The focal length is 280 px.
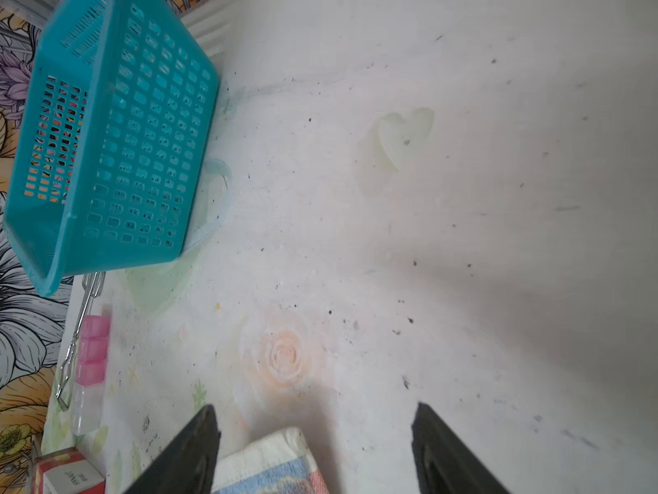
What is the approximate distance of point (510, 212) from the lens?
133 mm

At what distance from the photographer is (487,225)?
0.450 ft

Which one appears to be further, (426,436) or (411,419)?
(411,419)

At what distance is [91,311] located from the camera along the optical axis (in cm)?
41.8

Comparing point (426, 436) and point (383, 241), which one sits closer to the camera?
point (426, 436)

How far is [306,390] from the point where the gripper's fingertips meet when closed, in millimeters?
94

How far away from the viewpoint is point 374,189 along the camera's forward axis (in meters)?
0.174

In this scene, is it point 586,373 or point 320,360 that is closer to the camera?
point 586,373

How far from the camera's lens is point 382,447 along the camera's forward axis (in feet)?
0.483

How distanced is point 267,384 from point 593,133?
221mm

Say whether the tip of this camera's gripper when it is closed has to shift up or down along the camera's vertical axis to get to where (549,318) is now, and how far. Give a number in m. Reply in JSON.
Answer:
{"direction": "up", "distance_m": 0.027}

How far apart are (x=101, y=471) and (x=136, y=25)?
1.533 feet

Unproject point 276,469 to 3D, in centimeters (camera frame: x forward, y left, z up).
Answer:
(15.1, 3.0, -11.9)

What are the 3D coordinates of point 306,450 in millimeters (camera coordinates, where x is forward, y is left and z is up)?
(152, 13, -109)

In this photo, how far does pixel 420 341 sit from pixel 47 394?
76.2cm

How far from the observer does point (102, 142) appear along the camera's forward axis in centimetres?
19.6

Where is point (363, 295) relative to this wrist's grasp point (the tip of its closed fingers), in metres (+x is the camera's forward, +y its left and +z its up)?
(0.075, -0.026, 0.027)

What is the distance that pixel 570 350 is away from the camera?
0.114 m

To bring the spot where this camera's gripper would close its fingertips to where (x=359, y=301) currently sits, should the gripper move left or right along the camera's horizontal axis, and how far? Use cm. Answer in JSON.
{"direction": "right", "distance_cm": 2.4}

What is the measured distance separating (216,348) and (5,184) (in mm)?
529

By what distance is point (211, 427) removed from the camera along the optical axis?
0.264ft

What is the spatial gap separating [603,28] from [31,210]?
0.611m

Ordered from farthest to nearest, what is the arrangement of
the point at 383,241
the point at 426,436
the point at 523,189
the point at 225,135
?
the point at 225,135 → the point at 383,241 → the point at 523,189 → the point at 426,436

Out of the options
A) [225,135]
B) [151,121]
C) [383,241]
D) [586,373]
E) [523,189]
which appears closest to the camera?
[586,373]

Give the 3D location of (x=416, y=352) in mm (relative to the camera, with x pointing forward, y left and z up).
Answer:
(145, -46, -52)

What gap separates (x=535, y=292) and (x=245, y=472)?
178 mm

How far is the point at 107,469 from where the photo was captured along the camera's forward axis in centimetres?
32.0
